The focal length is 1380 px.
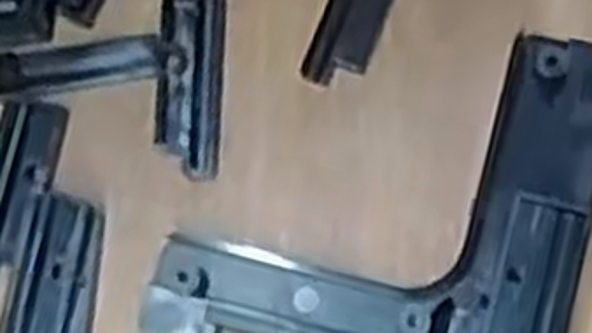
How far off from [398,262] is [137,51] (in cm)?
6.4

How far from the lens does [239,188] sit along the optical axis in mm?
262

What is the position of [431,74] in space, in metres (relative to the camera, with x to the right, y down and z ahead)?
(0.026, -0.018, 0.264)

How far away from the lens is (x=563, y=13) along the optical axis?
0.866 feet

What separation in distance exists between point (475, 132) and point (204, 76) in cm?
5.3

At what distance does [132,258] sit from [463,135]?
0.067m

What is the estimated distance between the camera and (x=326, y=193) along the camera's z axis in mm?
262

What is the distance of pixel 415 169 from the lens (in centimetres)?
26.1

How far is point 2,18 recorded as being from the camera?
0.271 m

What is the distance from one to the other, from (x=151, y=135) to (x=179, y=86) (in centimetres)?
1.1

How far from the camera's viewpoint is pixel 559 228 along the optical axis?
243mm

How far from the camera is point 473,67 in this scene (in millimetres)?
263

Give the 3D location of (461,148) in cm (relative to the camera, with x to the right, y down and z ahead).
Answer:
(3.2, -0.4, 26.1)

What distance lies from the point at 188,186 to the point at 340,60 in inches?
1.49

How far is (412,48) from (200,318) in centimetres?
6.6

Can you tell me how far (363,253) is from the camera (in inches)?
10.23

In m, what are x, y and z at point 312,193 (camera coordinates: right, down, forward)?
(0.003, 0.005, 0.262)

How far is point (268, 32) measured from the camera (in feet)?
0.871
